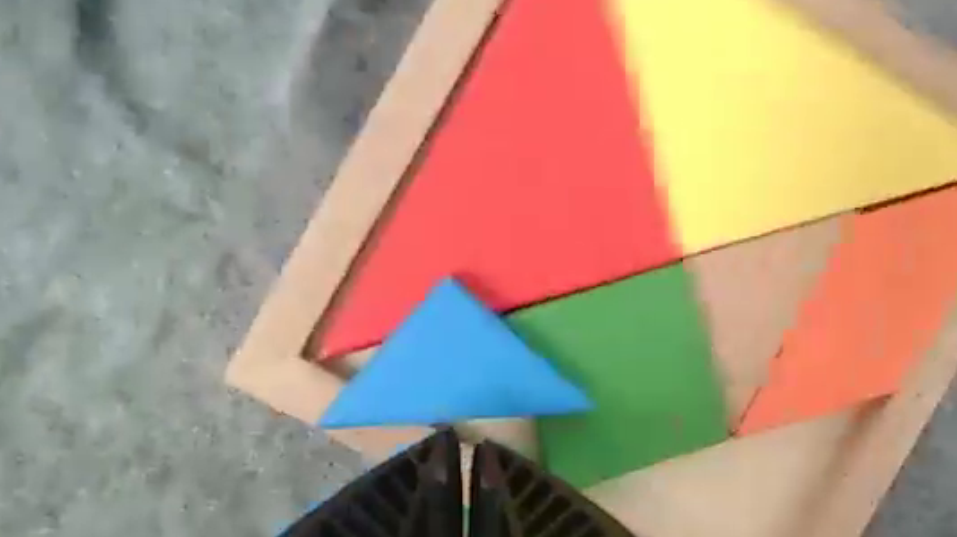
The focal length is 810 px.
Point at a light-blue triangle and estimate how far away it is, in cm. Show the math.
Pixel: (447, 369)
Edges: (446, 278), (457, 421)
Span in the image = sqrt((457 - 446)^2 + (421 - 278)^2) = 143 px
True span ≈ 2.5 cm
Depth = focal length * true span / span in the image = 810 * 2.5 / 143 = 14.2 cm
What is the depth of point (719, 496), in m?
0.161
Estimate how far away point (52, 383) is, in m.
0.145
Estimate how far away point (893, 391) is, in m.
0.157
